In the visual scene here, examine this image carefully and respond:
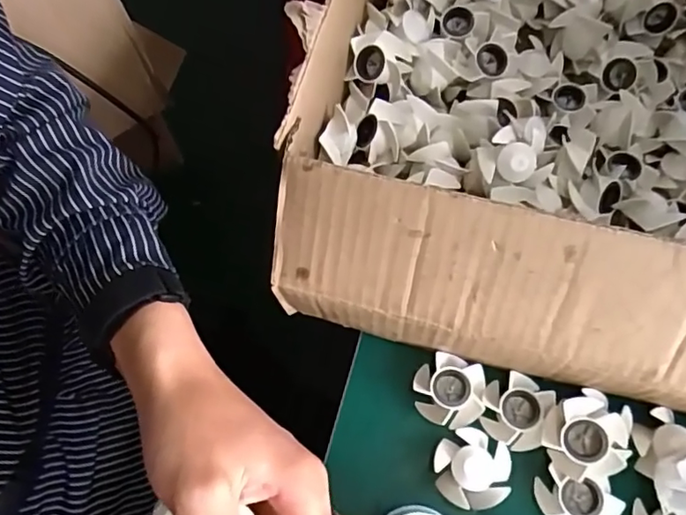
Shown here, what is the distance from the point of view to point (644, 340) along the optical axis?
286 millimetres

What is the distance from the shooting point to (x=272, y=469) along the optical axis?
0.260m

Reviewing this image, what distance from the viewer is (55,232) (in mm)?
338

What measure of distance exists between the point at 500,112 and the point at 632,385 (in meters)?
0.197

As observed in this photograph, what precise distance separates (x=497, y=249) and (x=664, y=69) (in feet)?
0.808

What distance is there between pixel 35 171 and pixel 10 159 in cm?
1.8

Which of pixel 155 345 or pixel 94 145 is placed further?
pixel 94 145

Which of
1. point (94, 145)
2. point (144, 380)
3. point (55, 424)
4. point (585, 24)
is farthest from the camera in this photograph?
point (55, 424)

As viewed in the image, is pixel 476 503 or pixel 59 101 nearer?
pixel 476 503

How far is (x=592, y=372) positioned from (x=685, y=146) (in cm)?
17.8

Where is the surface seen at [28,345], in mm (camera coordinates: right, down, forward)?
(-237, 66, 430)

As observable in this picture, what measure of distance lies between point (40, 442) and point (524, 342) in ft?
1.182

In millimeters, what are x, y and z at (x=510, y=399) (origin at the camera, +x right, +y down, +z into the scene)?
(103, 87, 351)

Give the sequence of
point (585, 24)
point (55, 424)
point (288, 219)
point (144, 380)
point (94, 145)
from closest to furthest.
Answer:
1. point (144, 380)
2. point (288, 219)
3. point (94, 145)
4. point (585, 24)
5. point (55, 424)

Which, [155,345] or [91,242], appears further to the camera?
[91,242]

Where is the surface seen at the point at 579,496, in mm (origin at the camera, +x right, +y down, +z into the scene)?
(136, 138, 327)

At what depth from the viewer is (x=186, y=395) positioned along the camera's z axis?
10.61 inches

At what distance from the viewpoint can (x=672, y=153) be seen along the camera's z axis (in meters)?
0.394

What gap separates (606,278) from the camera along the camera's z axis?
10.89 inches

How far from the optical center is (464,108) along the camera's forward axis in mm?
388

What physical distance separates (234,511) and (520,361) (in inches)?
7.02

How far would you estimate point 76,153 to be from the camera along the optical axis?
13.83 inches

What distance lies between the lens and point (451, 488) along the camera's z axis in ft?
1.090
